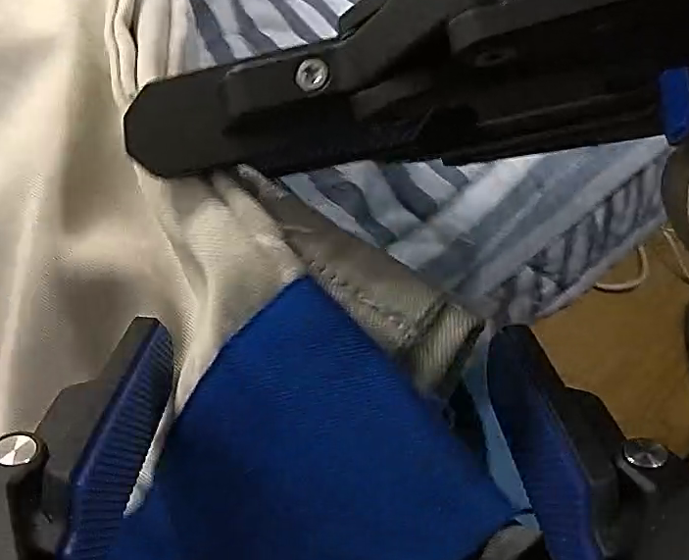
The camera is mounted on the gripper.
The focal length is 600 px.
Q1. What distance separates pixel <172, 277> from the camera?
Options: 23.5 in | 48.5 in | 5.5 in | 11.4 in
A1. 5.5 in

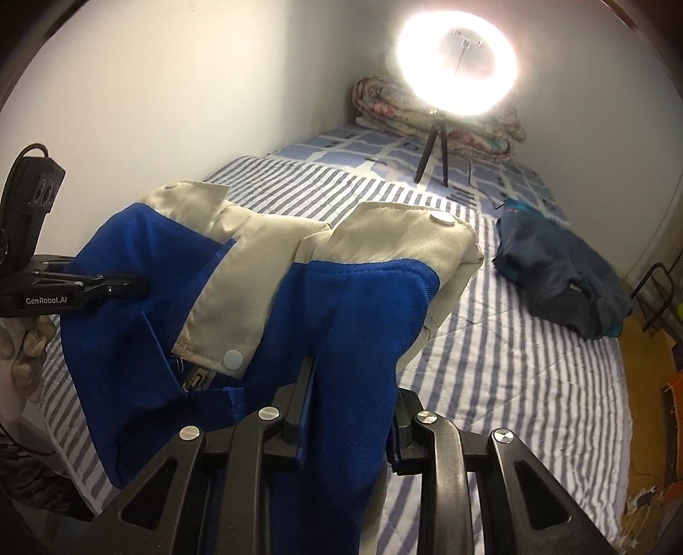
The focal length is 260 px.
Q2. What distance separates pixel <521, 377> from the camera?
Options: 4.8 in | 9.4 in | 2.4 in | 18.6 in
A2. 9.4 in

